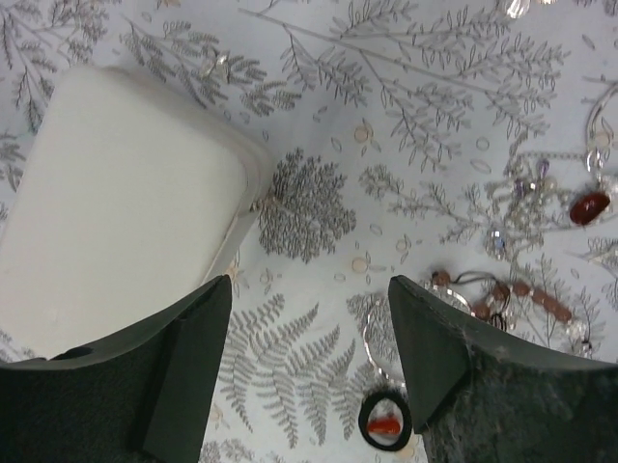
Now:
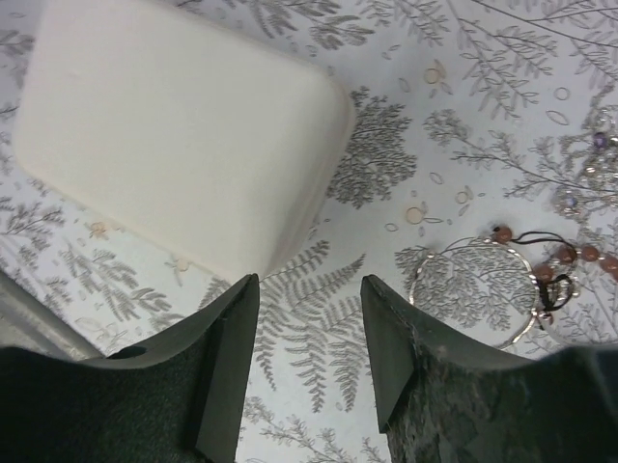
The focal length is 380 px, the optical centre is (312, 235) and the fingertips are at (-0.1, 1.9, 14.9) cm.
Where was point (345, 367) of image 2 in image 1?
[313, 405]
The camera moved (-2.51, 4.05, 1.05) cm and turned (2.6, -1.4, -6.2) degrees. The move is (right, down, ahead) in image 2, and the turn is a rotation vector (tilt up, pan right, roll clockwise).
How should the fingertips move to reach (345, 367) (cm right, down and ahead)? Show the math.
Same point in image 1: (313, 405)
Lens distortion: small
With the camera's turn undone = (313, 405) rotated by (-2.6, 1.4, 6.2) degrees = (303, 426)
Parallax in y = 426 - 367 = 59 px
Pixels from centre = 426 - 235 = 191 px
Depth = (focal length * move down - pixels from centre * move ahead) / parallax = (380 * 4.05 - 191 * 1.05) / 59 = (1539 - 200.55) / 59 = 1338.45 / 59 = 22.7 cm
Right of the camera = (x - centre x) * depth / focal length = (345 - 312) * 22.7 / 380 = 2.0 cm
Down from the camera = (y - centre y) * depth / focal length = (367 - 235) * 22.7 / 380 = 7.9 cm
From the fingertips = (right, down, depth) - fingertips = (2.0, 7.9, 22.7) - (-0.1, 1.9, 14.9) = (2.1, 6.0, 7.8) cm
Between the fingers? no
